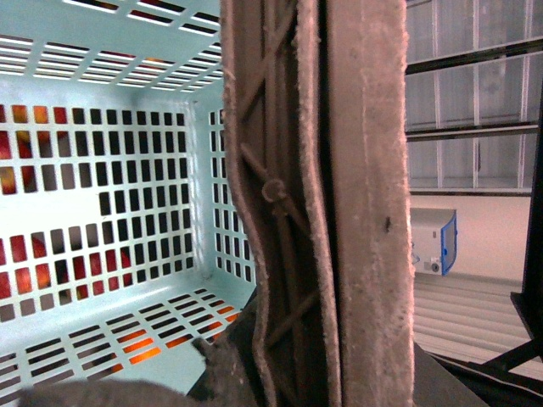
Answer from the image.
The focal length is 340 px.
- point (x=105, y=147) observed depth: 30.3 cm
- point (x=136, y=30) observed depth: 19.7 cm
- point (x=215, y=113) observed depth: 34.3 cm
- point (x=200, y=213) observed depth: 36.6 cm
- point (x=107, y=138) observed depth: 30.3 cm
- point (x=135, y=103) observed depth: 31.2 cm
